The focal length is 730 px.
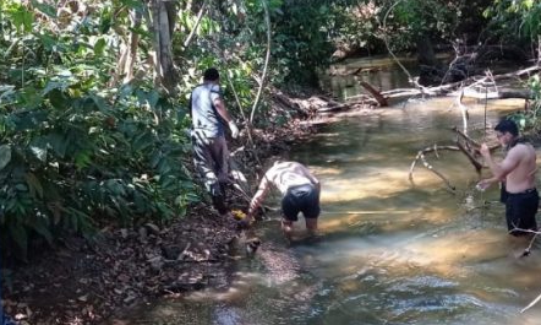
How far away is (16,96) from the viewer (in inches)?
182

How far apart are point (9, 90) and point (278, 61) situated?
33.4 feet

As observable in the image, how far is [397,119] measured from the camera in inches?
598

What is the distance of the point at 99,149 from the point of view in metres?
5.78

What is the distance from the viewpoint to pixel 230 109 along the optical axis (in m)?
10.9

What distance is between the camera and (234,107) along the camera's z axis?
36.1 feet

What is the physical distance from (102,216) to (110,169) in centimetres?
90

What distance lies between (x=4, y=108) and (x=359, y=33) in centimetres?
1983

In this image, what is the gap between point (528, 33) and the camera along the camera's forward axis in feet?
39.2

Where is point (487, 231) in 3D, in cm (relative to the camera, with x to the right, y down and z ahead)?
(235, 74, 798)

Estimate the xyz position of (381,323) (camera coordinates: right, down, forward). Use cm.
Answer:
(87, 125, 578)

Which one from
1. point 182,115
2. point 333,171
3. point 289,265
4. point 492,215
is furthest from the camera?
point 333,171

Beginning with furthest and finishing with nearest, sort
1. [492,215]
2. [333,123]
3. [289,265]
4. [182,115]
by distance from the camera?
[333,123] > [492,215] > [289,265] > [182,115]

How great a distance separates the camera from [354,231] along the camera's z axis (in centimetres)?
816

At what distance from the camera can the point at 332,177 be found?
10.7m

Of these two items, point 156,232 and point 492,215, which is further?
point 492,215

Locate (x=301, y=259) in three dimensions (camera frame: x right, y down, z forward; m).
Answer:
(0.31, 0.96, 7.29)

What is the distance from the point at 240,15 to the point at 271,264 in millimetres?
5906

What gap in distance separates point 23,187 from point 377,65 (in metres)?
20.8

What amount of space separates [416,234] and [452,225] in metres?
0.53

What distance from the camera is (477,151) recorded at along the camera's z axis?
10007mm

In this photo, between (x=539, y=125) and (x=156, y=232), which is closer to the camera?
(x=156, y=232)
